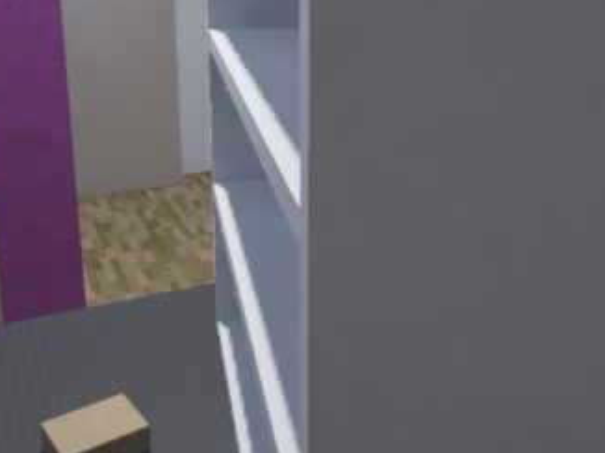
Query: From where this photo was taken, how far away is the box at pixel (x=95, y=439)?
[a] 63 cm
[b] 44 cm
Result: [a] 63 cm
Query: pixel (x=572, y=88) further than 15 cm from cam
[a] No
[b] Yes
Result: [b] Yes
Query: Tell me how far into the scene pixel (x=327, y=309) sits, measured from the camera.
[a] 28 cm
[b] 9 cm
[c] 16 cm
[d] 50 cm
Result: [a] 28 cm
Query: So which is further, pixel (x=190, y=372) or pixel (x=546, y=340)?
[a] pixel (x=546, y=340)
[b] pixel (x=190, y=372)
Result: [b] pixel (x=190, y=372)
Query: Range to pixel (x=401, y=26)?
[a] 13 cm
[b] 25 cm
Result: [b] 25 cm
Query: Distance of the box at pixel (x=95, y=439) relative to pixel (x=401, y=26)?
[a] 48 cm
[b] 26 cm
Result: [a] 48 cm
